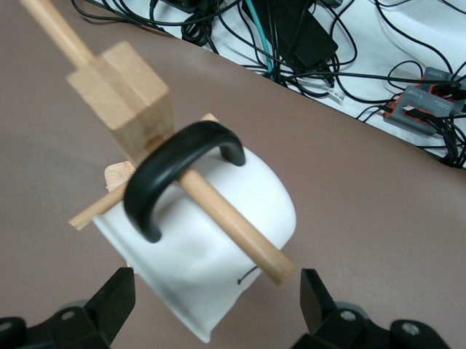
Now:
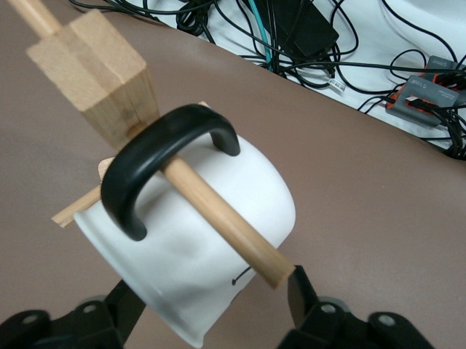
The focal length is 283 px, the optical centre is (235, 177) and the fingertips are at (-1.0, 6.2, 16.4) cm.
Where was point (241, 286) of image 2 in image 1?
[246, 285]
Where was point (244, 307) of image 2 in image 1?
[246, 305]
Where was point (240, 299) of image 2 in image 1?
[244, 297]
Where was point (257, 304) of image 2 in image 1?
[259, 301]
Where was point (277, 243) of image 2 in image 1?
[279, 245]
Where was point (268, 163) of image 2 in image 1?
[271, 172]
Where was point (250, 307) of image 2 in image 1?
[252, 304]
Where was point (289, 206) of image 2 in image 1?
[290, 211]
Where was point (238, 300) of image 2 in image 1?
[242, 298]
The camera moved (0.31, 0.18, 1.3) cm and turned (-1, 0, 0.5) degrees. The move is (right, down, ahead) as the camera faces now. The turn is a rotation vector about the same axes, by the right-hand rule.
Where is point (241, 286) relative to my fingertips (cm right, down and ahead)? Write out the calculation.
Same point in image 1: (246, 285)
Lens distortion: small
With the camera's turn undone = (246, 285) rotated by (1, 0, -0.5) degrees = (247, 279)
Disparity in y = 279 - 286 = -7 px, too small to triangulate
Depth ~ 14.2 cm
Right of the camera = (x - centre x) * depth / focal length = (241 - 235) * 14.2 / 283 = 0.3 cm
Down from the camera = (y - centre y) * depth / focal length = (286 - 177) * 14.2 / 283 = 5.5 cm
From the fingertips = (right, down, depth) - fingertips = (0.3, 5.5, 14.2) - (-1.0, 6.2, 16.4) = (1.3, -0.7, -2.2) cm
Would the fingertips close on that exact spot? yes
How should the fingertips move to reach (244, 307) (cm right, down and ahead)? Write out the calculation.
Same point in image 1: (246, 305)
Lens distortion: small
With the camera's turn undone = (246, 305) rotated by (1, 0, -0.5) degrees = (247, 299)
Disparity in y = 299 - 307 = -8 px, too small to triangulate
Depth ~ 39.8 cm
Right of the camera ~ 1.3 cm
Down from the camera ~ 18.5 cm
From the fingertips = (right, down, depth) - fingertips = (1.3, 18.5, 39.8) - (-1.0, 6.2, 16.4) = (2.3, 12.3, 23.4) cm
Would the fingertips close on that exact spot? no
